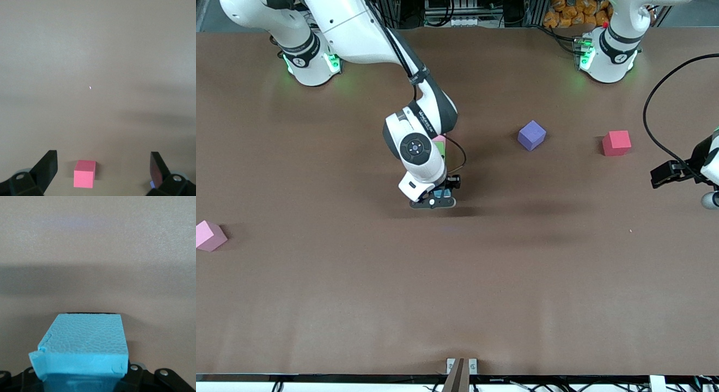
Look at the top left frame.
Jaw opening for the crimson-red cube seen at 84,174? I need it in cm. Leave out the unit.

6.6

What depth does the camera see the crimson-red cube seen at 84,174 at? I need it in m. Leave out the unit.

0.490

